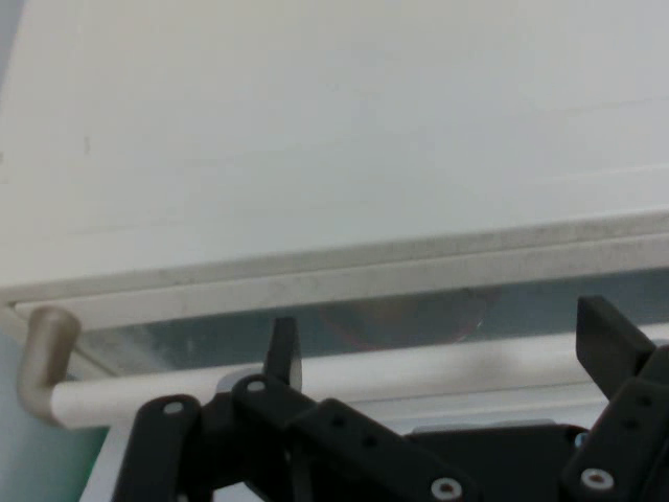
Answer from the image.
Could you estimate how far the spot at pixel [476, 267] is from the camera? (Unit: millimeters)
278

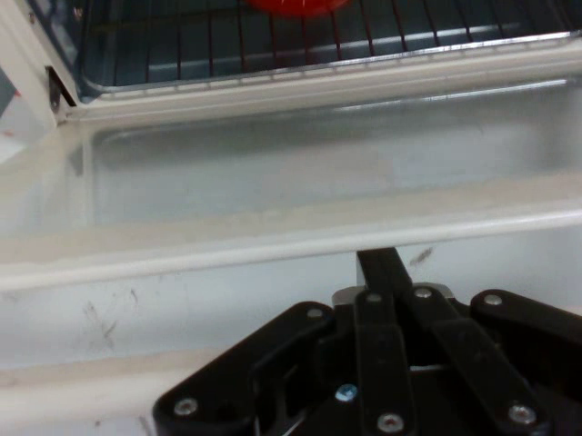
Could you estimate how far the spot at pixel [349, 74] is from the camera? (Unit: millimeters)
390

